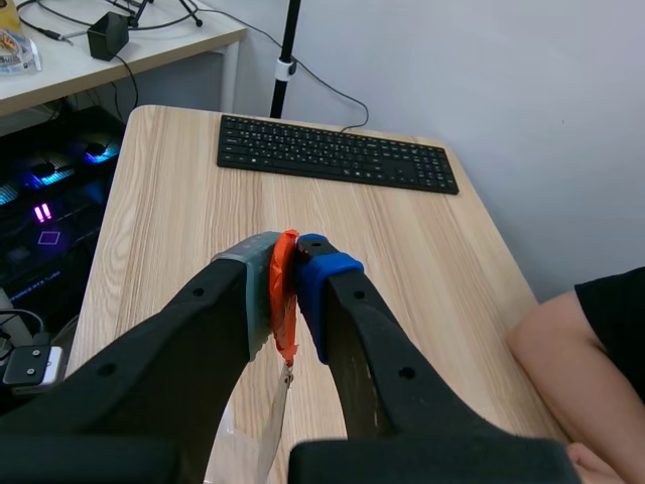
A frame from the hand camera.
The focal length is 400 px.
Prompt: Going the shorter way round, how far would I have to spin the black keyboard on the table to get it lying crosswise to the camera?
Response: 5°

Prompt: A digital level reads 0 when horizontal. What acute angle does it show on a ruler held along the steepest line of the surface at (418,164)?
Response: 4°

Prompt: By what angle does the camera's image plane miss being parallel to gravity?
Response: 49°

